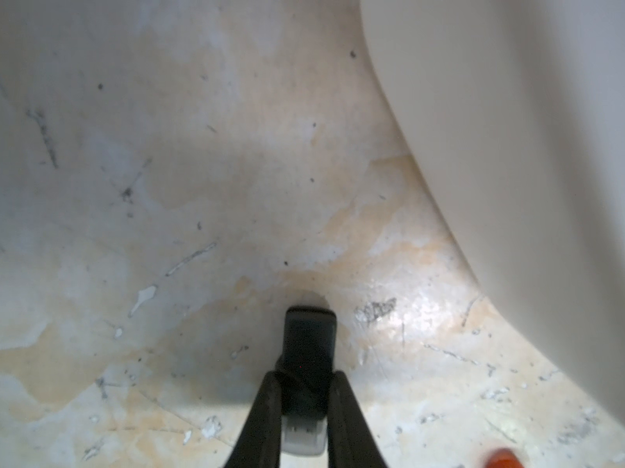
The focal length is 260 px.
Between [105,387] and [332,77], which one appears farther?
[105,387]

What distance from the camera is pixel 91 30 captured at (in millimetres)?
72

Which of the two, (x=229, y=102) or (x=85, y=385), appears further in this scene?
(x=85, y=385)

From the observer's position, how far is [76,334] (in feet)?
0.303

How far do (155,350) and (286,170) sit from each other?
0.076 meters

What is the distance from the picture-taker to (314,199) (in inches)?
3.26

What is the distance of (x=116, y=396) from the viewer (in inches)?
3.86

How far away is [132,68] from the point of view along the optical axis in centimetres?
7.4

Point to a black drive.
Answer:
(311,336)

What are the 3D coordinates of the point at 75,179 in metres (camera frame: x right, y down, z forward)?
(-0.072, -0.016, 0.081)

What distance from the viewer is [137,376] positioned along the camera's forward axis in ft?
0.316

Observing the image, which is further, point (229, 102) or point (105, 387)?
point (105, 387)

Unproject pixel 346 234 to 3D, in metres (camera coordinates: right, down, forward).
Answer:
(0.011, 0.000, 0.085)

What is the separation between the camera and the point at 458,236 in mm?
83

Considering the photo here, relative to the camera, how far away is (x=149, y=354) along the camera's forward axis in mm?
94

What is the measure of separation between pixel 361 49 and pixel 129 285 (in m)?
0.100

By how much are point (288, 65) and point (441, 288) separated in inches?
3.23

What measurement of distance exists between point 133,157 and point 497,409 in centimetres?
15.5
